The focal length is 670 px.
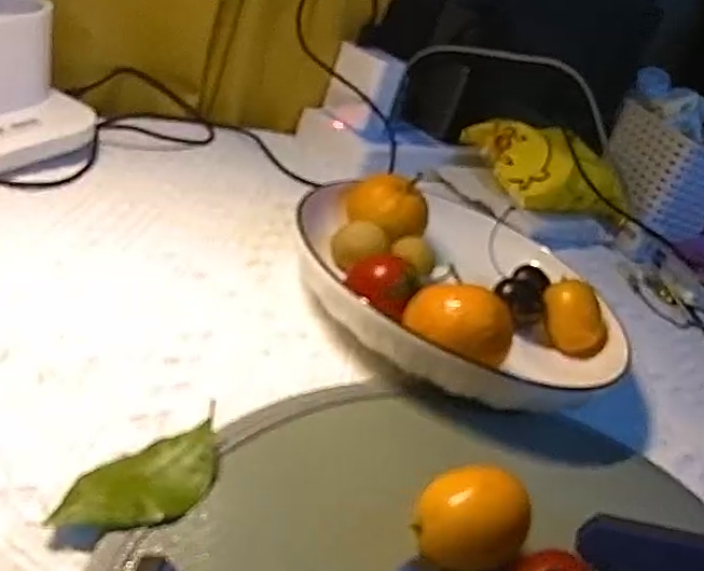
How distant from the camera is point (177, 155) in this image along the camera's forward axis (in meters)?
0.387

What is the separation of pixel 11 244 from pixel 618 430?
0.958ft

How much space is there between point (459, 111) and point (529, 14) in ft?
0.855

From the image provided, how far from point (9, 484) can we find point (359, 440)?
11.9 centimetres

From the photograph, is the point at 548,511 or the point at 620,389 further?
the point at 620,389

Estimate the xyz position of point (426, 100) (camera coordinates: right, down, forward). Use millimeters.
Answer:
(59, -145, 500)

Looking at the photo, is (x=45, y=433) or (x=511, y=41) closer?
(x=45, y=433)

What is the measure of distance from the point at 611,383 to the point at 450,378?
0.078 m

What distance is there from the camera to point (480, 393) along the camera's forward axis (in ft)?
0.817

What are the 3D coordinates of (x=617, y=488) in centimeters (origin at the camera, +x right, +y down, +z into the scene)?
(11.6, 8.2, 25.9)

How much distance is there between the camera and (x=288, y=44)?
1.436 ft

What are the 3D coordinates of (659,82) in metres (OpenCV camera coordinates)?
(0.283, -0.197, 0.547)

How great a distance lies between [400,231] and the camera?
0.333 m

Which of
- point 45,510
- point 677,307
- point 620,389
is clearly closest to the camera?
point 45,510

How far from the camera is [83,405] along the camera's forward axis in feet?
0.641

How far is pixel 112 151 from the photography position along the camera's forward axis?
0.366 metres

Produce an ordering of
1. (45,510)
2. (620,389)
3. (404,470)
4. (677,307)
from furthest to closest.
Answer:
(677,307), (620,389), (404,470), (45,510)

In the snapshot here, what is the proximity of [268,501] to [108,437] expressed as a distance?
0.175ft

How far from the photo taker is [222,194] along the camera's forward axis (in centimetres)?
36.2

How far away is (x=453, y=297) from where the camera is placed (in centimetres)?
24.9

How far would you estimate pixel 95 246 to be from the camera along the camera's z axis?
0.275 metres

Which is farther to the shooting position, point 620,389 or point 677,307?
point 677,307

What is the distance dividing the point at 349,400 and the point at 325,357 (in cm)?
2.7
